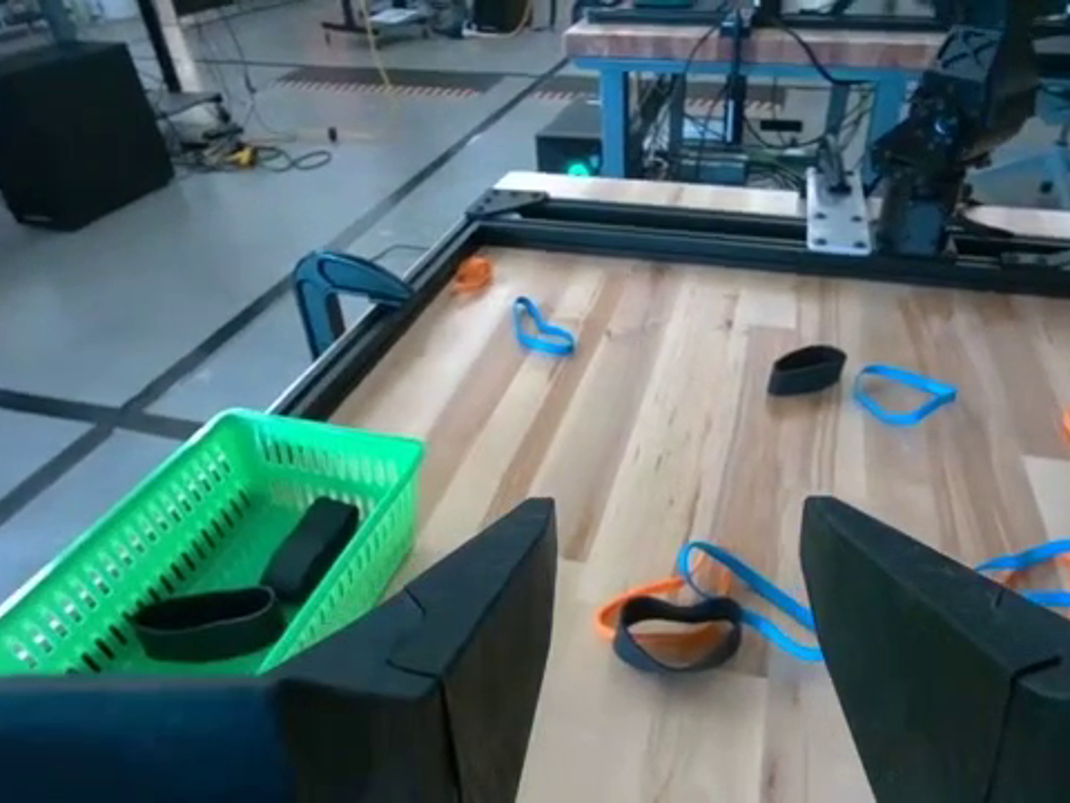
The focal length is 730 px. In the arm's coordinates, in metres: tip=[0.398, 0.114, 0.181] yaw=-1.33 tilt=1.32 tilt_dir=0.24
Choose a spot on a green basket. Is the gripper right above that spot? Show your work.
Green basket: pixel (197, 556)
Going straight down, the gripper lands: below the image
Gap right in the image ≈ -0.216 m
Gap up in the image ≈ 0.159 m
Image right, in the arm's axes = (cos(yaw), sin(yaw)) = (cos(-1.33), sin(-1.33)) = (0.238, -0.971)
Image up, in the arm's axes = (-sin(yaw), cos(yaw)) = (0.971, 0.238)
Move = gap right · image right + gap up · image up = -0.216 · (0.238, -0.971) + 0.159 · (0.971, 0.238) = (0.103, 0.248) m
Goal = tip + move = (0.398, 0.114) + (0.103, 0.248) = (0.501, 0.362) m
Distance to move = √(0.103² + 0.248²) = 0.269 m
Lined up (within 0.02 m)? 0.269 ≥ 0.02, so no
